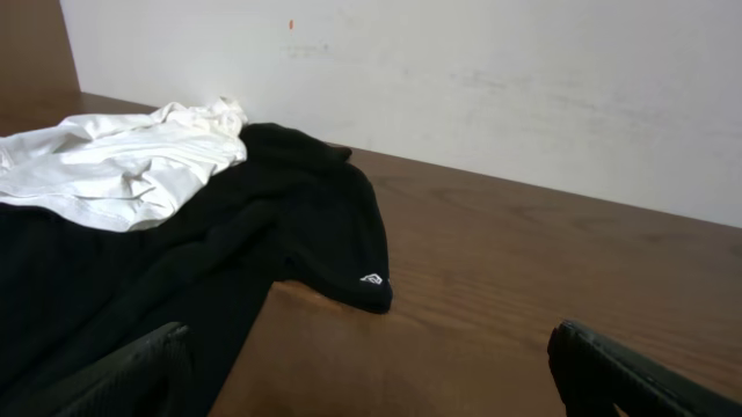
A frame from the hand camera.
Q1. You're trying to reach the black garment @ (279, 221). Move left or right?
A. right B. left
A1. B. left

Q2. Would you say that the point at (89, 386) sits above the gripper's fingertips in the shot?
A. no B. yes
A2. A. no

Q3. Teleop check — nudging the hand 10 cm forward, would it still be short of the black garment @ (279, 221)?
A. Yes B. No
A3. A. Yes

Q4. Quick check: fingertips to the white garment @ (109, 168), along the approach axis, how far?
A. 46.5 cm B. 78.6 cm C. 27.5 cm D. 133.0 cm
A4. C. 27.5 cm

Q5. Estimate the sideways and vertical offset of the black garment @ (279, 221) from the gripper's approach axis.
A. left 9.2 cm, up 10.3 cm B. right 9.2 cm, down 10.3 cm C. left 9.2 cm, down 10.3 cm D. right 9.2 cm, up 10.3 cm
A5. C. left 9.2 cm, down 10.3 cm

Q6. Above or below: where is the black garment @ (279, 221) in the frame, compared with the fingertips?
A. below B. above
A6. B. above

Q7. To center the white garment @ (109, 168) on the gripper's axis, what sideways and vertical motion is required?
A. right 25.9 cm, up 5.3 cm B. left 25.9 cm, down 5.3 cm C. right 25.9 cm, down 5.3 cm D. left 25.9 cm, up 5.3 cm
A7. B. left 25.9 cm, down 5.3 cm

